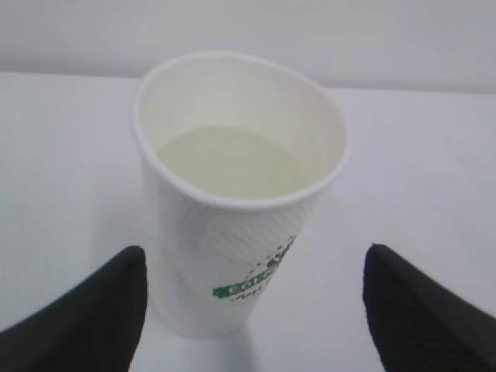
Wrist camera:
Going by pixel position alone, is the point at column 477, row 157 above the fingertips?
yes
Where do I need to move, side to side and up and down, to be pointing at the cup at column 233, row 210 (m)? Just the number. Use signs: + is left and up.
0.006, 0.027
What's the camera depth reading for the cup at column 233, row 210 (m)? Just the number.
0.103
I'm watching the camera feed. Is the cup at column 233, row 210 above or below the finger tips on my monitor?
above
